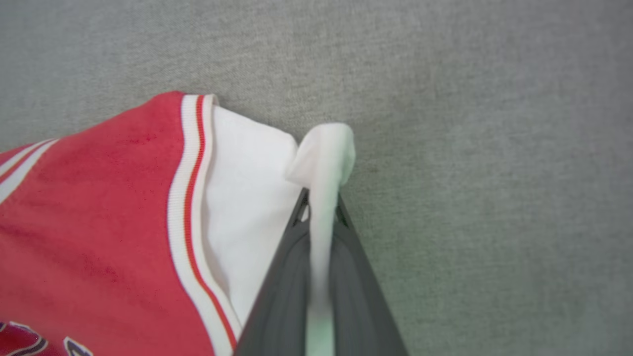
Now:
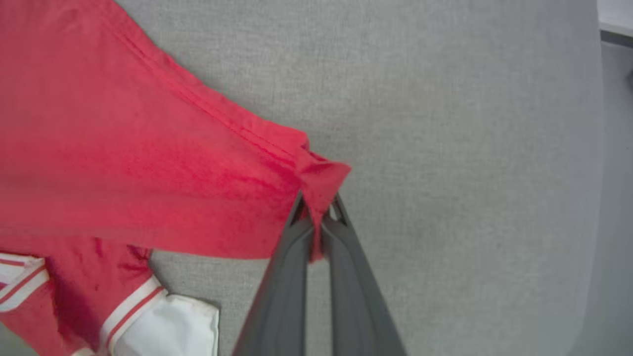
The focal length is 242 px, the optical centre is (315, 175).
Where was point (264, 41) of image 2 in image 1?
[255, 73]
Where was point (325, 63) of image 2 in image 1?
[351, 81]
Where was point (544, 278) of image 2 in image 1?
out of view
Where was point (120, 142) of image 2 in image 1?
[106, 250]
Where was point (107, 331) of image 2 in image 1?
out of view
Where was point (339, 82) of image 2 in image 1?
[379, 105]
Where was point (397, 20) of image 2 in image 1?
out of view
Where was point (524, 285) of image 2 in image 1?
out of view
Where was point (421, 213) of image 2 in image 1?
[559, 291]
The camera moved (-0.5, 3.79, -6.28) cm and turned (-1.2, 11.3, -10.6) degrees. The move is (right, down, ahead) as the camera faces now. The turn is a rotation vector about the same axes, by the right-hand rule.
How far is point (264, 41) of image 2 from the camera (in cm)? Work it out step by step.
Same point in image 1: (255, 73)
Lens distortion: small
Corrected for the turn = (255, 73) rotated by (1.2, -11.3, 10.6) degrees = (223, 46)
Disparity in x = 223 - 264 = -41 px
Pixels from centre = 223 - 315 = -92 px
Depth = (focal length × move right - pixels from centre × move ahead) / disparity = (242 × (-0.5) - (-92) × (-6.28)) / (-41) = (-121 - 577.76) / (-41) = -698.76 / (-41) = 17.0 cm
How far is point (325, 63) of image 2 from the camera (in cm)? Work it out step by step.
Same point in image 1: (351, 81)
Lens distortion: small
Corrected for the turn = (351, 81) rotated by (1.2, -11.3, 10.6) degrees = (320, 81)
Disparity in y = 81 - 63 = 18 px
Pixels from centre = 81 - 175 = -94 px
Depth = (focal length × move down - pixels from centre × move ahead) / disparity = (242 × 3.79 - (-94) × (-6.28)) / 18 = (917.18 - 590.32) / 18 = 326.86 / 18 = 18.2 cm
